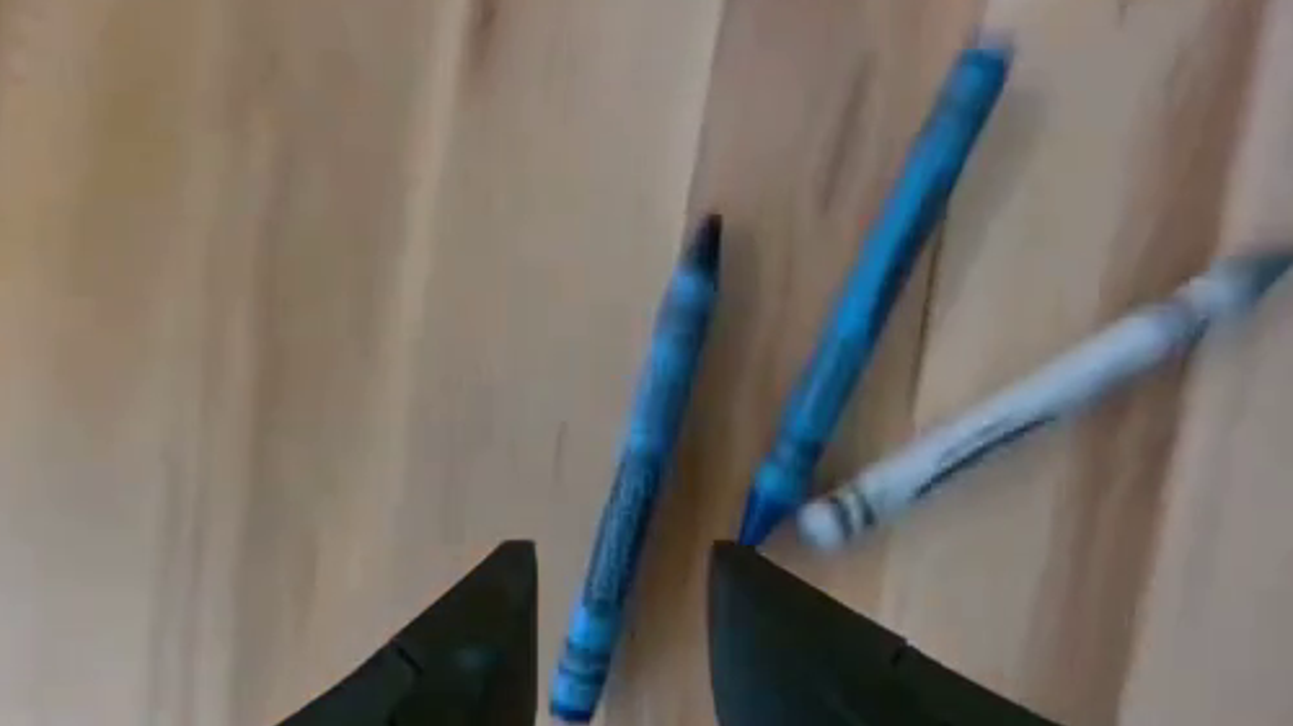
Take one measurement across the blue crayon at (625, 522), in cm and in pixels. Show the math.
Physical span ≈ 9.3 cm
Edges: (567, 723), (715, 214)
Span in pixels = √((715 - 567)² + (723 - 214)²) = 530 px
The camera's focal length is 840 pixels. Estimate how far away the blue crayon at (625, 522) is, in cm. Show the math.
Depth = focal length × physical span / span in pixels = 840 × 9.3 / 530 = 14.7 cm
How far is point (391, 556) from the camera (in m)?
0.155
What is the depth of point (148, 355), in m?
0.156
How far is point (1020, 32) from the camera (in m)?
0.139
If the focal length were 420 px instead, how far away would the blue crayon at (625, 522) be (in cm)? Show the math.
Depth = focal length × physical span / span in pixels = 420 × 9.3 / 530 = 7.4 cm
